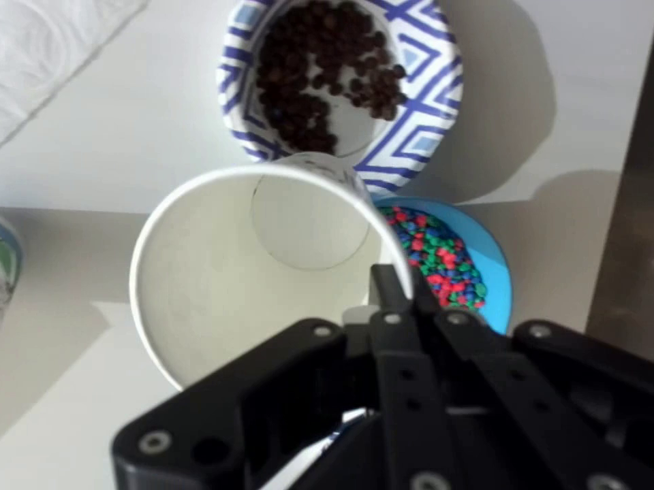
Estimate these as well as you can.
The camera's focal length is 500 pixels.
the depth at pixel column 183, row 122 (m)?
approx. 0.314 meters
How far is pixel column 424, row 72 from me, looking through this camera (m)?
approx. 0.332 meters
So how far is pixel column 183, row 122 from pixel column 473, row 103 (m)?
approx. 0.205 meters
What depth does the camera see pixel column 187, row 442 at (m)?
approx. 0.084 meters
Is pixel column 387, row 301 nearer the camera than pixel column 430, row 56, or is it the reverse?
pixel column 387, row 301
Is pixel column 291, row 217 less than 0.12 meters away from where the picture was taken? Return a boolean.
false
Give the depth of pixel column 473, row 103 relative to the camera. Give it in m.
approx. 0.366 meters
